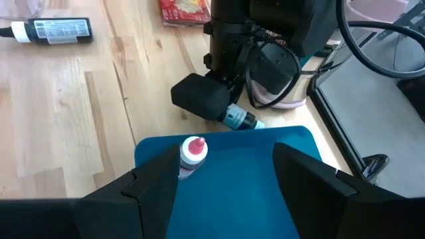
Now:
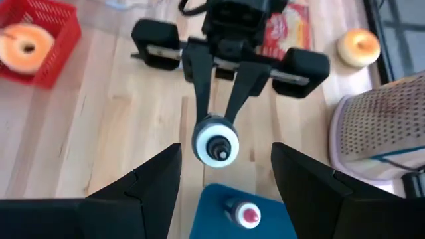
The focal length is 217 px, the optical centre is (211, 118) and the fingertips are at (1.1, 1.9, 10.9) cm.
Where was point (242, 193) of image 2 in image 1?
[182, 136]
